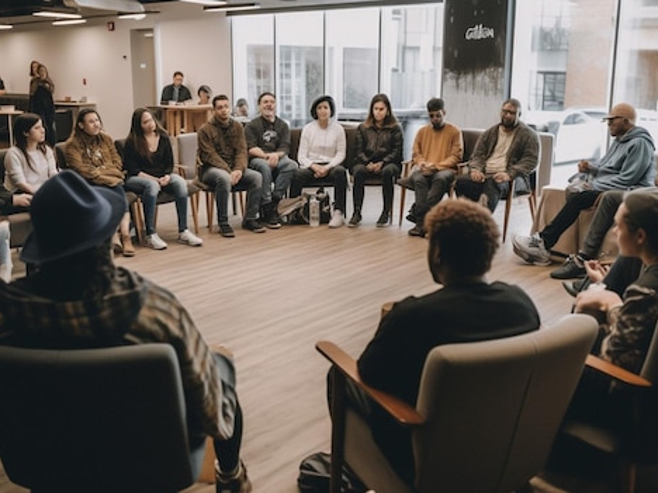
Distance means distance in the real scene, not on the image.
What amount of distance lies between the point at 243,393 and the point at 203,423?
53.7 inches

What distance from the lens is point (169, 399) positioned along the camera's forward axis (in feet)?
5.63

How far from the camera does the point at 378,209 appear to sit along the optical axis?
25.5 feet

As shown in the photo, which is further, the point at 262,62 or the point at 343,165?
the point at 262,62

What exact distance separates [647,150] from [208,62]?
8.76 m

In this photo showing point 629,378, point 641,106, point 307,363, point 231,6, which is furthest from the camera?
point 231,6

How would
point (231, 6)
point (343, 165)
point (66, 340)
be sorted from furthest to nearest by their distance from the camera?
point (231, 6), point (343, 165), point (66, 340)

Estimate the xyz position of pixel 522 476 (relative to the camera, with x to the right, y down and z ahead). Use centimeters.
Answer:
(53, 64, 201)

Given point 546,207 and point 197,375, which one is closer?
point 197,375

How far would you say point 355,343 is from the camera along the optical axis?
392 centimetres

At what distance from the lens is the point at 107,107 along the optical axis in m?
14.5

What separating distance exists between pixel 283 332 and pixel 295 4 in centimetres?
814

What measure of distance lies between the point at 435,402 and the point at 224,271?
3764mm

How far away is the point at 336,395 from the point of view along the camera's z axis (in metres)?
2.17

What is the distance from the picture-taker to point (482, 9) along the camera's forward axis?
28.4ft

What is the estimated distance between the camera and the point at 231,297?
4737mm

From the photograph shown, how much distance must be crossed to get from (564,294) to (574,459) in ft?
7.89

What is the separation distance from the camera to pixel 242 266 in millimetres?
5510

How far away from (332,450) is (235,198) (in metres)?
5.56

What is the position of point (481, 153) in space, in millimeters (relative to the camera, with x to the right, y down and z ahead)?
(1364, -831, 6477)

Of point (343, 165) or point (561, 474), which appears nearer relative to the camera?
point (561, 474)

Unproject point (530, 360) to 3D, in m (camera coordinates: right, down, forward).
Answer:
(0.49, 0.28, 1.75)

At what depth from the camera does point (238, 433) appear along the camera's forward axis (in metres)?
2.29
